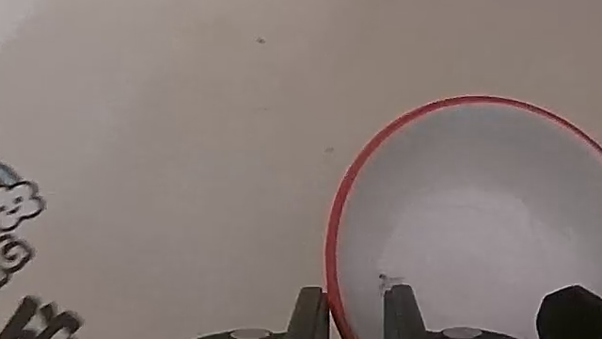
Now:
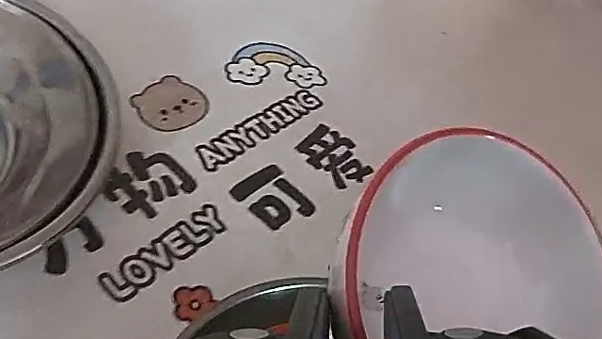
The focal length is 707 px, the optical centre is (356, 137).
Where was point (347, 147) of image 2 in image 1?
[67, 331]
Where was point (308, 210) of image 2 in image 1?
out of view
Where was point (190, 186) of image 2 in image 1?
out of view
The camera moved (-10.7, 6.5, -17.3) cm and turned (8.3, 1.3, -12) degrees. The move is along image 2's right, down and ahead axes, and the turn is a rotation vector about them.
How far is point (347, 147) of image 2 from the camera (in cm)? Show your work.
Same point in image 1: (67, 331)
Lens distortion: too large to triangulate
Estimated depth ≈ 37.0 cm
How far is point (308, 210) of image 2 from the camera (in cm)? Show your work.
Same point in image 1: out of view, so can't triangulate
Estimated depth ≈ 32.9 cm
